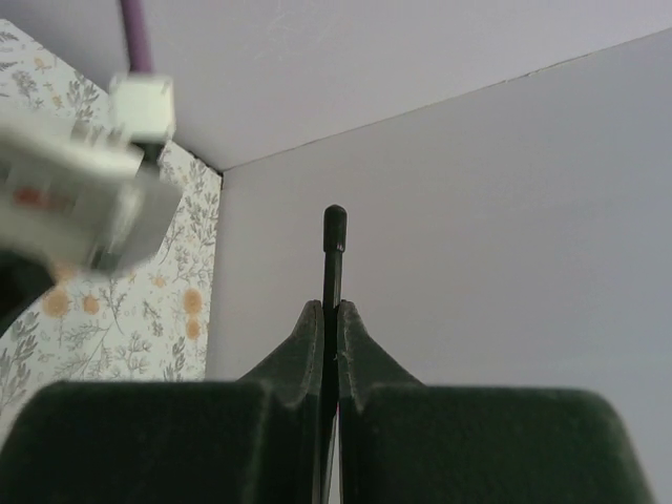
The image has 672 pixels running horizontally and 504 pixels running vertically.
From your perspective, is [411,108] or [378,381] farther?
[411,108]

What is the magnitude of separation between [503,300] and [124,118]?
458 mm

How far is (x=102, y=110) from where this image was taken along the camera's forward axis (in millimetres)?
525

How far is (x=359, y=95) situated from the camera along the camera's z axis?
0.585 m

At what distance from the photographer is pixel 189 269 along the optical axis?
61.9cm

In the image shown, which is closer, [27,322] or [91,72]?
[27,322]

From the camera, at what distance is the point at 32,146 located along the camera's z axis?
0.293 feet

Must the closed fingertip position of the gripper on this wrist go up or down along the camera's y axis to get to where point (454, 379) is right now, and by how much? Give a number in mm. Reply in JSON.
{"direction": "down", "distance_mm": 126}

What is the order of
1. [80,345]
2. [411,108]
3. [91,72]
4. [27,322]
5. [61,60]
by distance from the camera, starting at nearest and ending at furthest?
[27,322] < [80,345] < [61,60] < [91,72] < [411,108]

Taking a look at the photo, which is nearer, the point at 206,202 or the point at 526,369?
the point at 526,369

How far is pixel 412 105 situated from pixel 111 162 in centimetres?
57.2

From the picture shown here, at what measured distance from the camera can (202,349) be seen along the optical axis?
0.616m

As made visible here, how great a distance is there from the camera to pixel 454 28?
1.598ft

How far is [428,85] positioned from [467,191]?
16.0 cm

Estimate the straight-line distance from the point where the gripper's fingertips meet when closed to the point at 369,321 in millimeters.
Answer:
412

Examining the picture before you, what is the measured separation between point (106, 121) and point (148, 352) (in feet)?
0.991

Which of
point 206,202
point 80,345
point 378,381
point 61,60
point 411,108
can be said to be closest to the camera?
point 378,381

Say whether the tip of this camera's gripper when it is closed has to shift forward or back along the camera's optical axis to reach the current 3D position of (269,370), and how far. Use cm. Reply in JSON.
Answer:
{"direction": "back", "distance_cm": 6.5}

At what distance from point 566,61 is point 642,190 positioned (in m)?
0.203

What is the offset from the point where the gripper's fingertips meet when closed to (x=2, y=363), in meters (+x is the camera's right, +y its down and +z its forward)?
(-0.305, 0.079, 0.225)

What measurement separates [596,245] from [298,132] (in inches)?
17.54

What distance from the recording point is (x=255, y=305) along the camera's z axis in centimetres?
63.2

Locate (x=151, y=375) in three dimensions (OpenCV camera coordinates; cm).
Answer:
(-23.5, 15.1, 52.2)

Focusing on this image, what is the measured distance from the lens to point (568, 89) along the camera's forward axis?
1.728 ft

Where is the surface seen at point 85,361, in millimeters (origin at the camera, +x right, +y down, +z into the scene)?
(-274, 115, 447)

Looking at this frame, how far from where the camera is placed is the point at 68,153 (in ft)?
0.300

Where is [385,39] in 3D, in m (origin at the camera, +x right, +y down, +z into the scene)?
(0.060, -0.265, 0.499)
